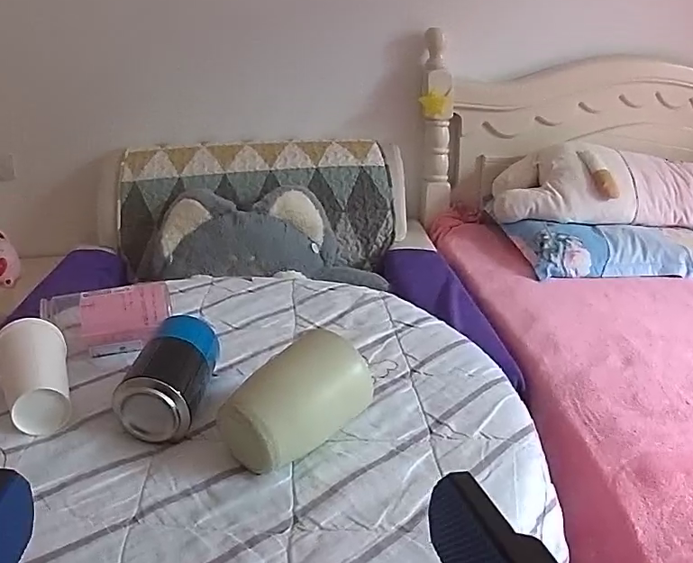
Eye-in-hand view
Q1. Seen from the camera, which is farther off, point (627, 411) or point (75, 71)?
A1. My answer is point (75, 71).

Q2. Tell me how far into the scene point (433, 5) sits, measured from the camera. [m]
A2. Looks like 1.34 m.

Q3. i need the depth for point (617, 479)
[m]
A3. Estimated at 0.60 m.

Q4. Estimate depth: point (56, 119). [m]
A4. Close to 1.35 m.

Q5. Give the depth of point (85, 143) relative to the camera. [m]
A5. Roughly 1.39 m.

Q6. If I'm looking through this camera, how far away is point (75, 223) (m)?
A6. 1.46 m from the camera.

